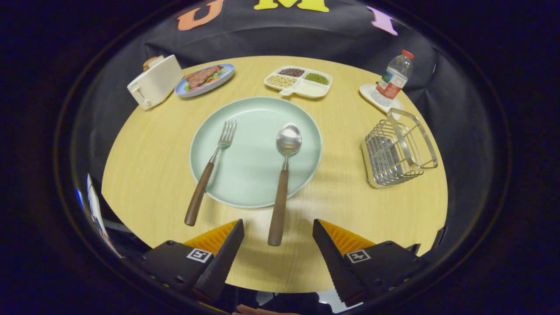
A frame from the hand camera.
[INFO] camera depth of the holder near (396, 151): 199 millimeters.
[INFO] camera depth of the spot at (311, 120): 221 millimeters.
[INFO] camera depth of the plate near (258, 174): 200 millimeters.
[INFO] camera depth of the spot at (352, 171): 209 millimeters.
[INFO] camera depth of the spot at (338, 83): 327 millimeters.
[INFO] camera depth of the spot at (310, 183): 201 millimeters.
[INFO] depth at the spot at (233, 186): 190 millimeters.
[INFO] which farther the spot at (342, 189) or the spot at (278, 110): The spot at (278, 110).
